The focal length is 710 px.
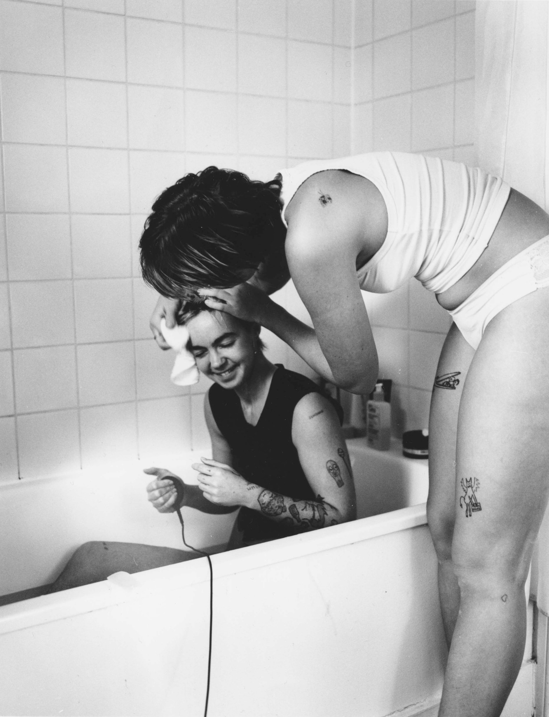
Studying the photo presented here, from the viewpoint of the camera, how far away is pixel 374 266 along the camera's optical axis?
42.0 inches

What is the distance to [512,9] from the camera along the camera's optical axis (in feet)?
4.32

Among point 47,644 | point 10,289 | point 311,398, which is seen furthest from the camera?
point 10,289

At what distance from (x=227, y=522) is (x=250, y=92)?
1093 millimetres

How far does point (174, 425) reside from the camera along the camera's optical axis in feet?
6.14

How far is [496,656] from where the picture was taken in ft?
3.42

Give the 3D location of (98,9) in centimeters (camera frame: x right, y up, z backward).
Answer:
(-40, 80, -161)

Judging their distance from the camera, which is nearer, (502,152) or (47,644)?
(47,644)

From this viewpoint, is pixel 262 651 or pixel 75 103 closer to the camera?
pixel 262 651

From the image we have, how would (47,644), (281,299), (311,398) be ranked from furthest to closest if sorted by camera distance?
(281,299) → (311,398) → (47,644)

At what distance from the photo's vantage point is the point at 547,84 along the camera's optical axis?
129cm

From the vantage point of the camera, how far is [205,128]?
1783 mm

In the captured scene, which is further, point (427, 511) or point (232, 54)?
point (232, 54)

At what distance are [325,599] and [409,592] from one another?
0.20 metres

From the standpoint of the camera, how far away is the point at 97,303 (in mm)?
1723

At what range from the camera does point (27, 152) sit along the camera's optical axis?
5.19ft

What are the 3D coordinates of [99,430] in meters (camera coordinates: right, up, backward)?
(-0.44, -0.18, -1.76)

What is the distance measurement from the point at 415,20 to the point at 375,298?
735 millimetres

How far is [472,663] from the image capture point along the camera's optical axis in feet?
3.43

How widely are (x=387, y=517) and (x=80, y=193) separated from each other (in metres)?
1.02

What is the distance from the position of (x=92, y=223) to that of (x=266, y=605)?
1006 millimetres

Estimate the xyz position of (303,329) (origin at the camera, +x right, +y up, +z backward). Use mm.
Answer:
(52, 52, -1263)

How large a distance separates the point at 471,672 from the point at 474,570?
0.48 feet
